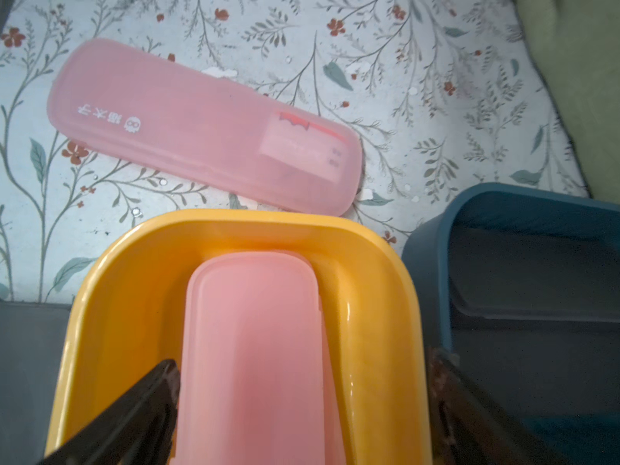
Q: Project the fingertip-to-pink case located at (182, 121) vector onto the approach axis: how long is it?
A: 13.5 centimetres.
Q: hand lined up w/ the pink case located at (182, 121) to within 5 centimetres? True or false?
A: False.
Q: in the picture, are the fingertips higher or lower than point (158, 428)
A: Higher.
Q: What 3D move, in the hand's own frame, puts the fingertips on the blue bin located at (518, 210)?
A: 15.6 centimetres right / 1.3 centimetres up / 11.5 centimetres forward.
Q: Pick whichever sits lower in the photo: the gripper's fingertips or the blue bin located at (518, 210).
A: The gripper's fingertips.
